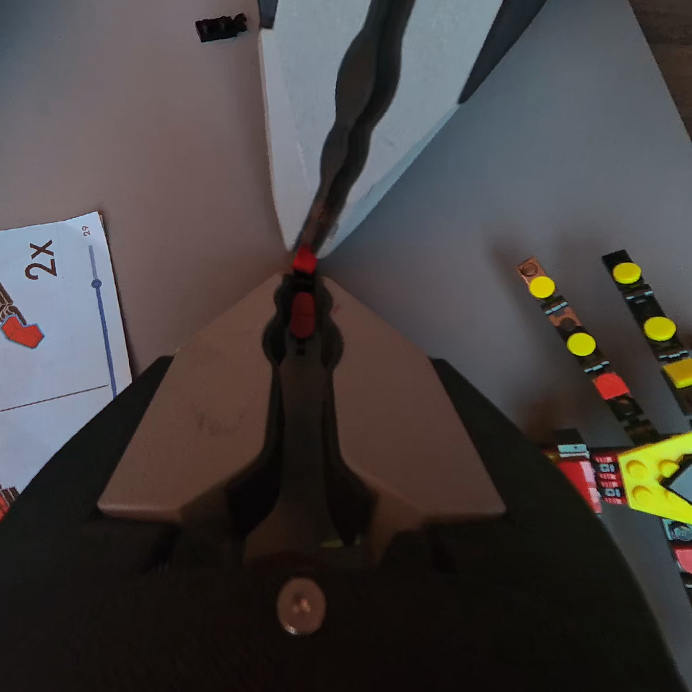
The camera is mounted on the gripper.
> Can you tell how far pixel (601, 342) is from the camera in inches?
about 7.4 inches
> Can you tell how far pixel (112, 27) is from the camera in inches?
about 6.1 inches
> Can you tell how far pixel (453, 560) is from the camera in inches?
about 2.5 inches
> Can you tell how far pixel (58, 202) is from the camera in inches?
about 5.4 inches
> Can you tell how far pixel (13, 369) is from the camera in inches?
about 4.8 inches
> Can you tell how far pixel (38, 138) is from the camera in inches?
about 5.5 inches
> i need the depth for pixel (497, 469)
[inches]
about 2.9 inches
